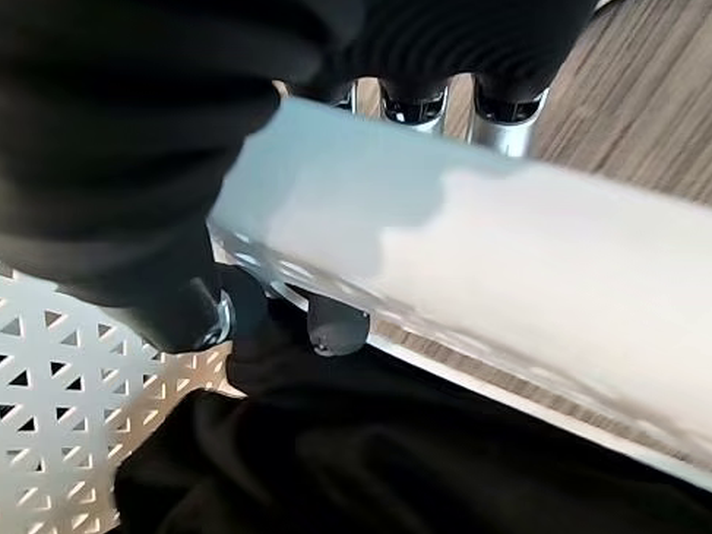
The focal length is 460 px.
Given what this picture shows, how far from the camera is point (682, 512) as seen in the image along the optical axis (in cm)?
9.4

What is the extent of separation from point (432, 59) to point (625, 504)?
0.10 m

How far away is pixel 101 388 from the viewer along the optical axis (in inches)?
6.93

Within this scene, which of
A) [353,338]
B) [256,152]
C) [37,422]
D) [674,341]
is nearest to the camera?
[674,341]

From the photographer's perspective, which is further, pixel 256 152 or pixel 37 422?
pixel 37 422

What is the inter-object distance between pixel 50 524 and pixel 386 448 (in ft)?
0.48

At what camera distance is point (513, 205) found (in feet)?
0.23

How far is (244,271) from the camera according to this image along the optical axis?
97mm

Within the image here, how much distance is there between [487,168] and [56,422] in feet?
0.60

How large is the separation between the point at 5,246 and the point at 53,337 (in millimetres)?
112

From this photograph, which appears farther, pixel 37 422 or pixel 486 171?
pixel 37 422

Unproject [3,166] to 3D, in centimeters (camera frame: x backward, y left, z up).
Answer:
(-5.8, 4.2, 1.2)

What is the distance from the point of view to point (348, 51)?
6.8cm

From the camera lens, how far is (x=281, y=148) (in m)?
0.08

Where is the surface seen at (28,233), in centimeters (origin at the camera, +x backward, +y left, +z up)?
(-6.7, 4.6, 0.4)

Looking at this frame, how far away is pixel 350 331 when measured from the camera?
106 mm

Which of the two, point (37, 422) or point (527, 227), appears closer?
point (527, 227)

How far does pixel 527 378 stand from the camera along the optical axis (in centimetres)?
7.5

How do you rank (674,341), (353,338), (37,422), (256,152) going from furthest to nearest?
(37,422)
(353,338)
(256,152)
(674,341)

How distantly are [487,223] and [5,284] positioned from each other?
0.559ft

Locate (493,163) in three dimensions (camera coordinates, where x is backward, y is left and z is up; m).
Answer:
(-0.072, -0.021, 0.015)

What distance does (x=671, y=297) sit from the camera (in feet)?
0.20
